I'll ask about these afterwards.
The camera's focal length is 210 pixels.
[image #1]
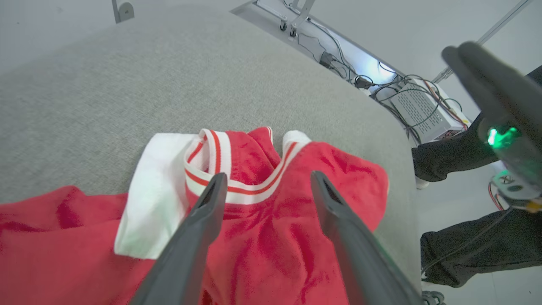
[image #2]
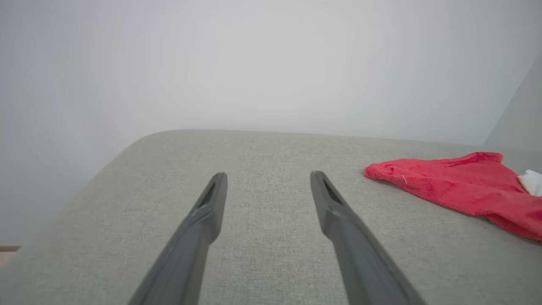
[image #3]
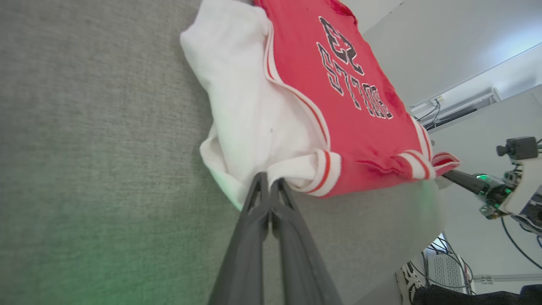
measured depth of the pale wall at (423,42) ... 0.882 meters.
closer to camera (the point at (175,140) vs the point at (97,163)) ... The point at (97,163).
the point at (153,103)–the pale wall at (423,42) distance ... 1.142 meters.
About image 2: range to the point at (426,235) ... 0.244 meters.
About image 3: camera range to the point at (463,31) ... 0.851 meters.
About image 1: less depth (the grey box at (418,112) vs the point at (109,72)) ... The point at (109,72).
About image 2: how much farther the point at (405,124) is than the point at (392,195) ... 0.327 meters.
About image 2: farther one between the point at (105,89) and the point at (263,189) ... The point at (105,89).
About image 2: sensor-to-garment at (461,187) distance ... 0.282 meters.
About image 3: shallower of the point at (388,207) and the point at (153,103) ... The point at (153,103).
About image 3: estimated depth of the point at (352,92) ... 0.255 meters.
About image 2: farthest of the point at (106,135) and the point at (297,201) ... The point at (106,135).
